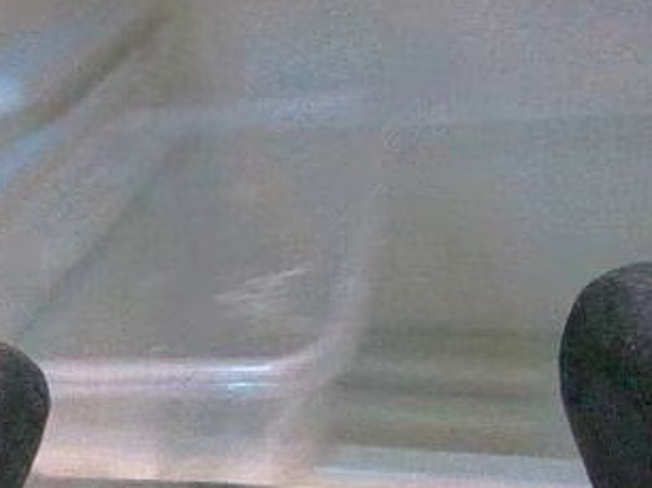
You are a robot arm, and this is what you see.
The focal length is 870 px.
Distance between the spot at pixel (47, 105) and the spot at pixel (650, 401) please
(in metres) Around 0.267 m.
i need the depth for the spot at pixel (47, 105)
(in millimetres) The depth is 307 mm.
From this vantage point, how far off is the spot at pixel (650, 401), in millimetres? Approximately 82 mm.
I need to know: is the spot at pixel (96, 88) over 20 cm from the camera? Yes
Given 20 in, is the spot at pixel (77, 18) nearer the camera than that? Yes
